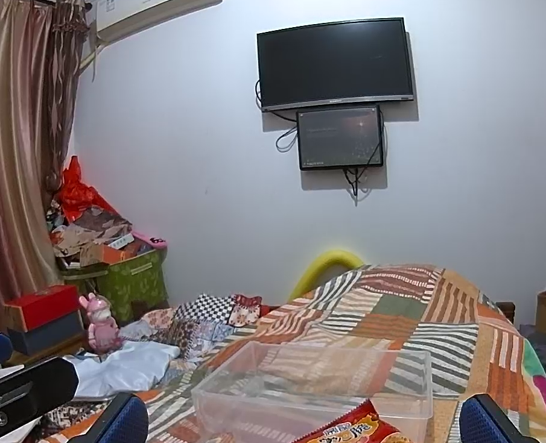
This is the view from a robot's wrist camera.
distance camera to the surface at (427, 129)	162.5 cm
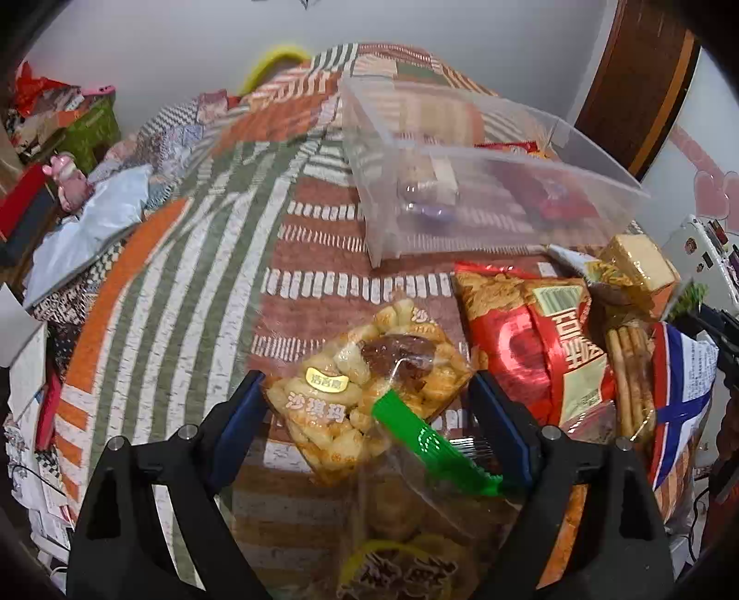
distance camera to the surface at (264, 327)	13.7 cm
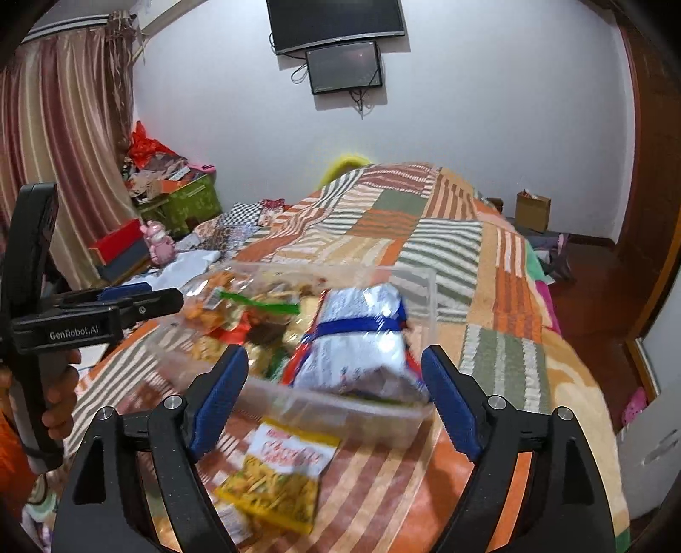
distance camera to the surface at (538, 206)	102.1 cm
